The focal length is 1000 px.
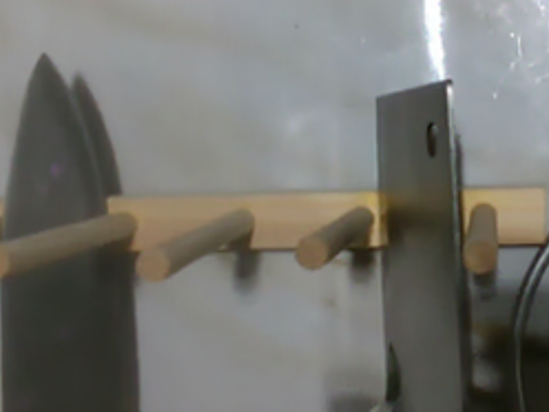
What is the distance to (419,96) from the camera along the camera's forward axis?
0.29m

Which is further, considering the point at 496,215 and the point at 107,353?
the point at 107,353

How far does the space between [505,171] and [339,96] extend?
2.60 inches

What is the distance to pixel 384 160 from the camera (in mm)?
338

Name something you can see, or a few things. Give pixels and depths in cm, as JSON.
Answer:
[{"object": "dark blade", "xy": [65, 342], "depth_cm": 35.1}, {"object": "cleaver", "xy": [421, 289], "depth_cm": 30.5}]

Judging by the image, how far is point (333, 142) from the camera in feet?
1.20

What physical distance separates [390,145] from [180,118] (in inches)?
3.45

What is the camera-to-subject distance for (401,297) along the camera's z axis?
33.1 centimetres

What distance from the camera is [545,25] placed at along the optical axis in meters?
0.35

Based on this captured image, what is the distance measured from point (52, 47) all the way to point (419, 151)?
0.16 meters

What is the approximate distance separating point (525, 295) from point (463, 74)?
0.271ft

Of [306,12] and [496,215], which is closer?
[496,215]

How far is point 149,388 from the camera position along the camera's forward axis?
0.39 meters

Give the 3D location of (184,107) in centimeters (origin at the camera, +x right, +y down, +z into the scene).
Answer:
(-3.3, -3.6, 37.5)

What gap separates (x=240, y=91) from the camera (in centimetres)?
37.1

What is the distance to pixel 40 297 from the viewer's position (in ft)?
1.15

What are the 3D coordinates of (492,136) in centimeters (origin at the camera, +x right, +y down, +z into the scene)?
(7.8, -2.5, 35.3)

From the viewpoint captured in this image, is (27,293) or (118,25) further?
(118,25)
